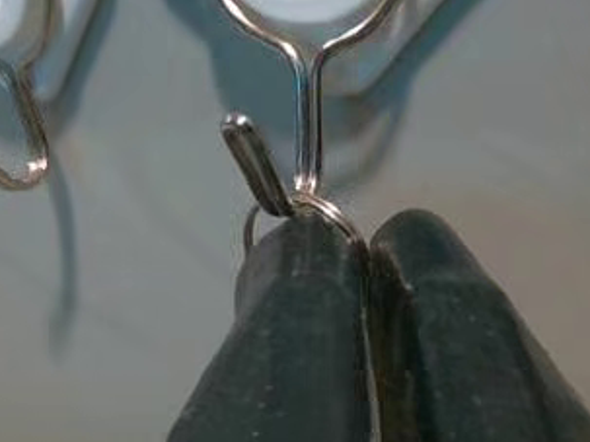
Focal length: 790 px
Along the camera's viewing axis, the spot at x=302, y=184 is 12.5 cm out.
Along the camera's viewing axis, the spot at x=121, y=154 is 15.4 cm out.
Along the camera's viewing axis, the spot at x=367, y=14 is 10.5 cm out.
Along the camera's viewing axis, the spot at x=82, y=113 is 15.2 cm out.
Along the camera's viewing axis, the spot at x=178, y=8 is 13.0 cm out.
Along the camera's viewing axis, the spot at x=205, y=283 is 16.1 cm out.
